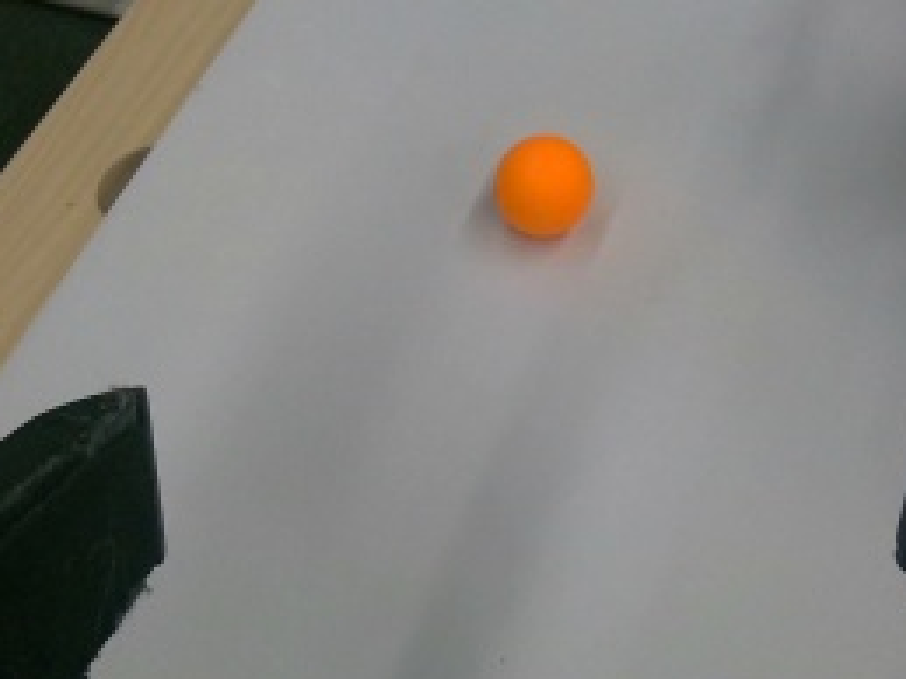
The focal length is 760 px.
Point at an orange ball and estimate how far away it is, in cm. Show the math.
Position in the image: (540, 180)
Endpoints: (543, 134), (543, 236)
Size in the image = 236 − 134 = 102 px
Actual size ≈ 3.9 cm
Distance from the camera = focal length × actual size ÷ size in the image = 760 × 3.9 ÷ 102 = 29.1 cm
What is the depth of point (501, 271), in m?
0.32
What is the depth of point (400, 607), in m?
0.27
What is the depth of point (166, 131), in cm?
37.9
